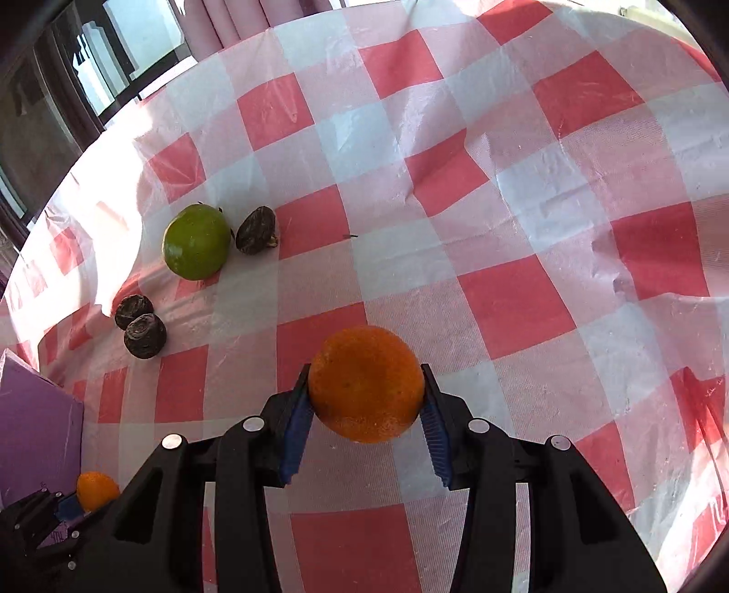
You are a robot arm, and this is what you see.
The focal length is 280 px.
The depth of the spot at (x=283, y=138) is 20 centimetres.
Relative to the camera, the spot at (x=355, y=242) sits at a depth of 20 centimetres.
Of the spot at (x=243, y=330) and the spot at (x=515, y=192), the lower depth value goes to the spot at (x=515, y=192).
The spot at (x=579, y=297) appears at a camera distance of 14 centimetres.
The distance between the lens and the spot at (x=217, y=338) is 18 centimetres.
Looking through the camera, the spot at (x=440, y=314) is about 15 centimetres away.
